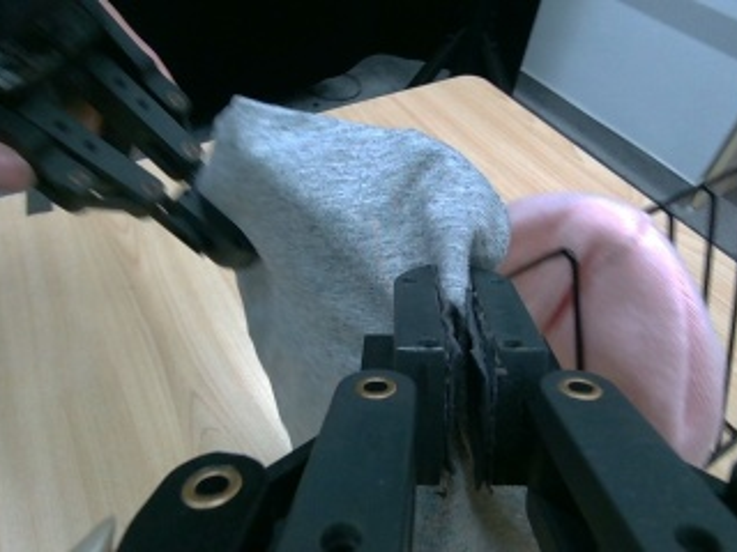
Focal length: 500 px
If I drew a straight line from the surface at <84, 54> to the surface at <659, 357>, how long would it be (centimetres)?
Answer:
about 24.7cm
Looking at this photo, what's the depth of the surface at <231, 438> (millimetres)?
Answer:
about 332mm
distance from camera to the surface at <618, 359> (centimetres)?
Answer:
about 19.9cm
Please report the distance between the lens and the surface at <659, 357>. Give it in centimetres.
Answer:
about 18.6cm
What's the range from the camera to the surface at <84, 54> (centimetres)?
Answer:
about 19.3cm
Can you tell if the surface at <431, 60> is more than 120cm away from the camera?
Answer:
yes
